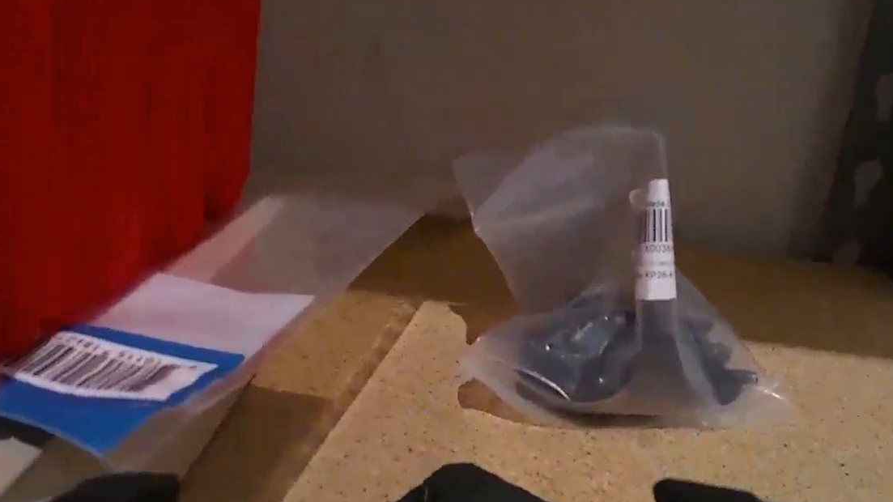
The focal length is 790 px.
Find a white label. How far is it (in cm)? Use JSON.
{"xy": [656, 224], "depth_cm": 19.8}
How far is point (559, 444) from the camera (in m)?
0.215
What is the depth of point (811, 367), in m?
0.258
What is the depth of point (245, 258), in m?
0.208
